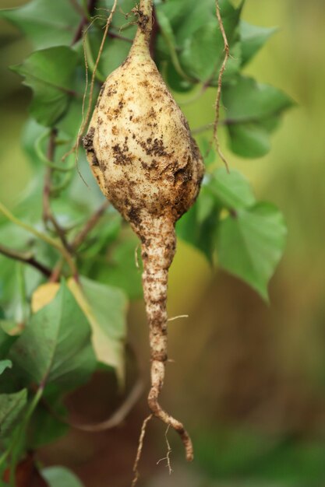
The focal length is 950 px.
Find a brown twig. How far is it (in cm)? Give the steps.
Location: (115, 415)
Opposite edges: (80, 430), (143, 388)
Size in pixels = sqrt((143 - 80)^2 + (430 - 388)^2) = 76 px
Actual size ≈ 4.8 cm
Distance = focal length * actual size / size in pixels = 950 * 4.8 / 76 = 60.0 cm
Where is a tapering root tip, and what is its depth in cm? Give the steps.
Location: (171, 422)
Opposite edges: (149, 392), (193, 457)
Size in pixels = sqrt((193 - 149)^2 + (457 - 392)^2) = 78 px
Actual size ≈ 3.8 cm
Distance = focal length * actual size / size in pixels = 950 * 3.8 / 78 = 46.3 cm
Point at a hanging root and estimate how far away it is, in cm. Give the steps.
Location: (158, 316)
Opposite edges: (156, 220), (188, 460)
Size in pixels = sqrt((188 - 156)^2 + (460 - 220)^2) = 242 px
Actual size ≈ 11.5 cm
Distance = focal length * actual size / size in pixels = 950 * 11.5 / 242 = 45.1 cm
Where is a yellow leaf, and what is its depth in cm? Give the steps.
Location: (98, 334)
Opposite edges: (70, 278), (123, 381)
Size in pixels = sqrt((123 - 70)^2 + (381 - 278)^2) = 116 px
Actual size ≈ 6.9 cm
Distance = focal length * actual size / size in pixels = 950 * 6.9 / 116 = 56.5 cm
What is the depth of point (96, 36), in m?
0.518
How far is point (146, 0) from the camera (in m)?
0.437
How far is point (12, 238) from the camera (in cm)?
66.6
